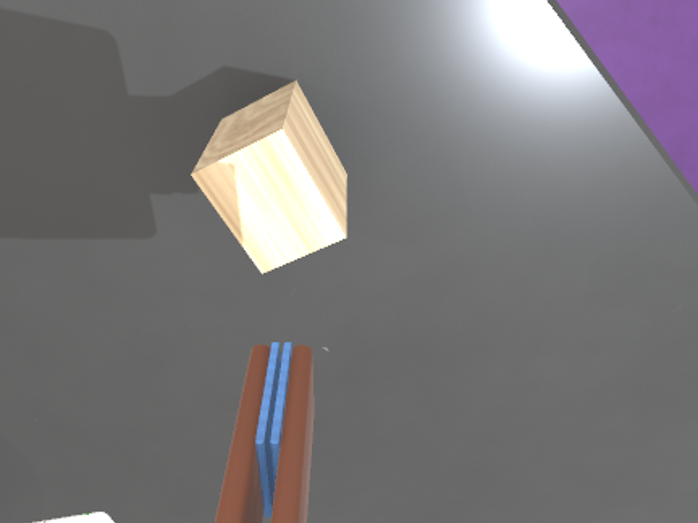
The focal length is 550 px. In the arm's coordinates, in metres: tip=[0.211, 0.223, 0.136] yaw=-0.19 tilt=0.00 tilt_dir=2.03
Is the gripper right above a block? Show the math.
Block: pixel (275, 179)
Spot straight below the gripper: (303, 238)
Offset right in the image ≈ -0.006 m
Offset up in the image ≈ 0.015 m
Image right, in the arm's axes = (cos(yaw), sin(yaw)) = (cos(-0.19), sin(-0.19)) = (0.982, -0.189)
Image up, in the arm's axes = (-sin(yaw), cos(yaw)) = (0.189, 0.982)
Move = offset right * image right + offset up * image up = -0.006 * (0.982, -0.189) + 0.015 * (0.189, 0.982) = (-0.003, 0.016) m
Goal = tip + move = (0.211, 0.223) + (-0.003, 0.016) = (0.208, 0.239) m
Length of the move = sqrt((-0.003)^2 + 0.016^2) = 0.016 m
Lined up (within 0.02 m)? 0.016 < 0.02, so yes
